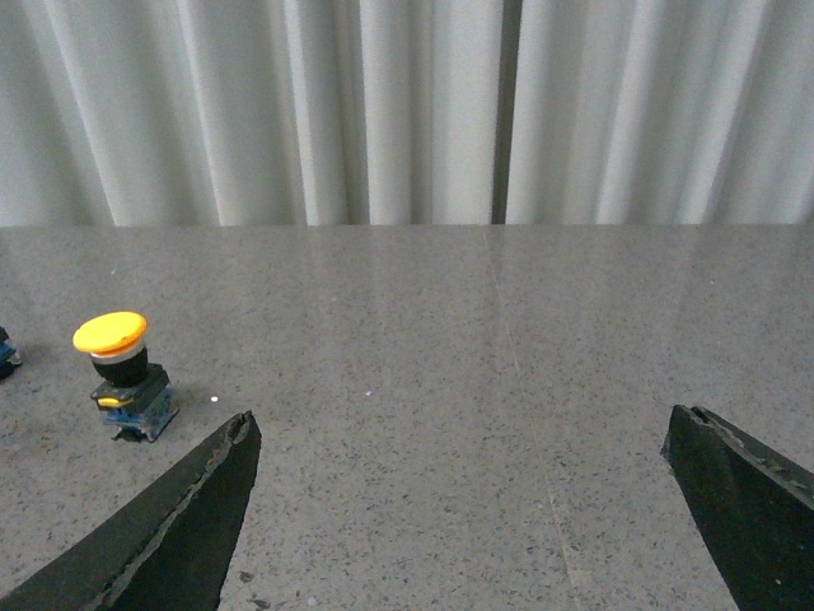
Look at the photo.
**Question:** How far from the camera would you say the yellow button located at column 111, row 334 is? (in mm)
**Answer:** 291

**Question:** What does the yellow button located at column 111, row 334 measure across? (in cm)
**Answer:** 3.8

